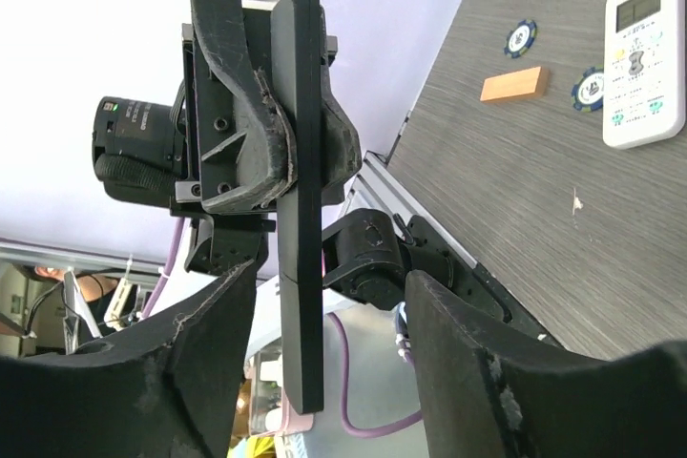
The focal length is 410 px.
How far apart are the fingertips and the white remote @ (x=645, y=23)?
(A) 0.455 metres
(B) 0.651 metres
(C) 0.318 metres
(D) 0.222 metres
C
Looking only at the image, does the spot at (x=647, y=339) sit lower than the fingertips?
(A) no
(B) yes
B
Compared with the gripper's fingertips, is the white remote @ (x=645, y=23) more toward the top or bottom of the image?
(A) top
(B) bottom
A
